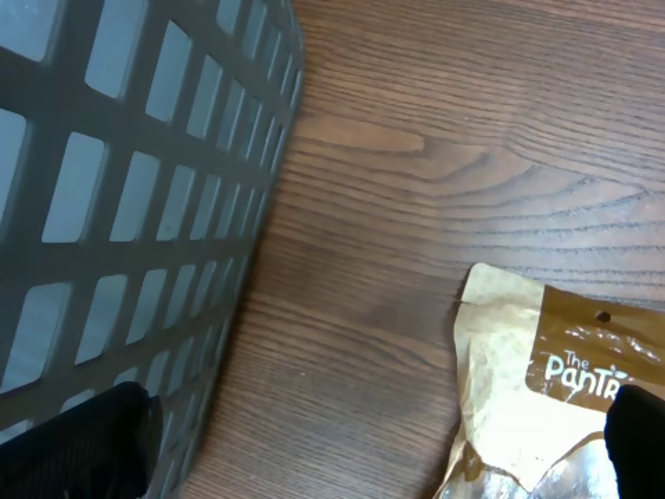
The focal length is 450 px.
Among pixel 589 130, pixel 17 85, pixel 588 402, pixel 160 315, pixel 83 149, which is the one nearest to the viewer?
pixel 17 85

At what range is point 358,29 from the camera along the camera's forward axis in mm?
283

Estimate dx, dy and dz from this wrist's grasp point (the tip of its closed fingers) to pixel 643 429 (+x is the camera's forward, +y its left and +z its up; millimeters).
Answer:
(-18, -50, 1)

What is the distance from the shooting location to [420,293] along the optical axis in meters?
0.275

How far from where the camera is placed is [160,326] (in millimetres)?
187

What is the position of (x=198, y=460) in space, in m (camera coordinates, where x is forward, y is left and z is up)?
(0.310, 0.090, -0.143)

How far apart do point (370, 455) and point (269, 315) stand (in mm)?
110

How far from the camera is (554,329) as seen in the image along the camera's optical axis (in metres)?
0.235

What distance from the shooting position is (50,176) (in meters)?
0.106

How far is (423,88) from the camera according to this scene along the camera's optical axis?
0.274 metres

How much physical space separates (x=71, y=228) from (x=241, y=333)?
0.633 ft

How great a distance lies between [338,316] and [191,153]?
153mm

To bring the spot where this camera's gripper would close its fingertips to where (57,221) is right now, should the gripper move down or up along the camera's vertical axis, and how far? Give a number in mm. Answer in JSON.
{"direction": "up", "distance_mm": 41}

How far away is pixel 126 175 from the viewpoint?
13.3 centimetres

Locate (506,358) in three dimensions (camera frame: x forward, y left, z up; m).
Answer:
(0.235, -0.094, -0.059)

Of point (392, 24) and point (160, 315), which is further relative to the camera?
point (392, 24)

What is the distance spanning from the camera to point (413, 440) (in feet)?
0.906

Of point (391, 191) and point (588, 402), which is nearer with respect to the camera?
point (588, 402)

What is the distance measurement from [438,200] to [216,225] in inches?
5.24

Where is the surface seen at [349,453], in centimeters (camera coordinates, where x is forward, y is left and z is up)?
(28.6, -1.1, -13.0)

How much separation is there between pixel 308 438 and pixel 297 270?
10.9 centimetres

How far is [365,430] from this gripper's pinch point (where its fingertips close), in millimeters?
205

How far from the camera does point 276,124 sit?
0.252 meters

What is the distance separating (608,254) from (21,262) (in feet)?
0.893

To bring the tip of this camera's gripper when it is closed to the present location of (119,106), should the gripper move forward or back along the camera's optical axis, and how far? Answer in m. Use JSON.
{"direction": "forward", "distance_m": 0.026}

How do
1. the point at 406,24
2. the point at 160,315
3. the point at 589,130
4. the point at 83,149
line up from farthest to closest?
the point at 406,24
the point at 589,130
the point at 160,315
the point at 83,149

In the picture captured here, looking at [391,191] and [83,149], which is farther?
[391,191]
